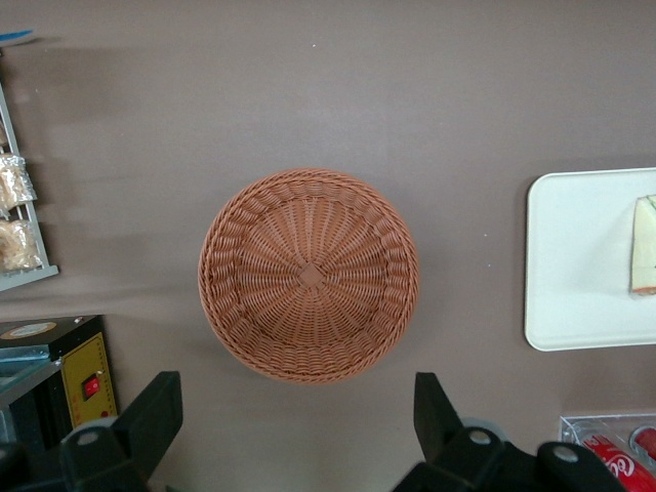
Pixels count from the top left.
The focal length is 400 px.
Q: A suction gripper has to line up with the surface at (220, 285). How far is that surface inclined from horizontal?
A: 61°
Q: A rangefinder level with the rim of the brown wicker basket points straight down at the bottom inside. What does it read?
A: 5 cm
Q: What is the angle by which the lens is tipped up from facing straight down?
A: 8°
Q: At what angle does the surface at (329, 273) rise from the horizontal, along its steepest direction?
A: 7°
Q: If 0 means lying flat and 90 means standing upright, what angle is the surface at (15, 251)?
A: 11°
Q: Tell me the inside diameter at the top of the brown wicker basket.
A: 27 cm
